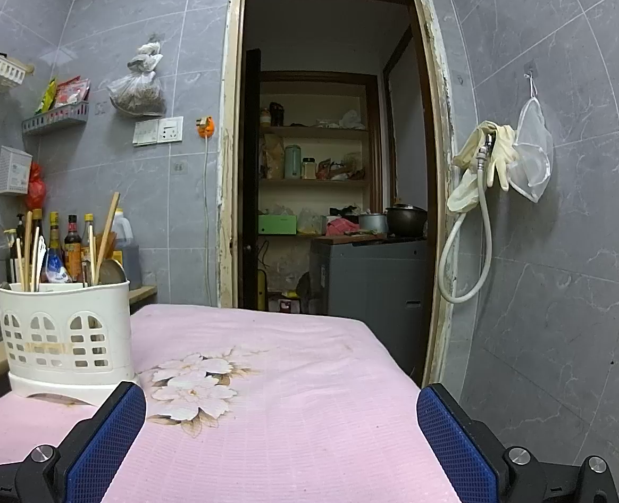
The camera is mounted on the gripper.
Relative to the camera, is the surface at <368, 251> nearer than the surface at <407, 66>?
1. No
2. Yes
-> 2
Of the surface at <299, 204> and the surface at <322, 287>, which has the smaller depth?
1. the surface at <299, 204>
2. the surface at <322, 287>
-> 2
Checking: how far is the surface at <72, 51> from my camera right now?
1. 0.57 metres
2. 0.87 metres
-> 2
what's the real distance the surface at <322, 287> to the surface at <368, 251>
1. 0.28 metres
2. 0.14 metres
-> 1
Estimate depth: the surface at <283, 324>.
1. 0.15 metres
2. 0.59 metres
3. 0.29 metres
-> 2
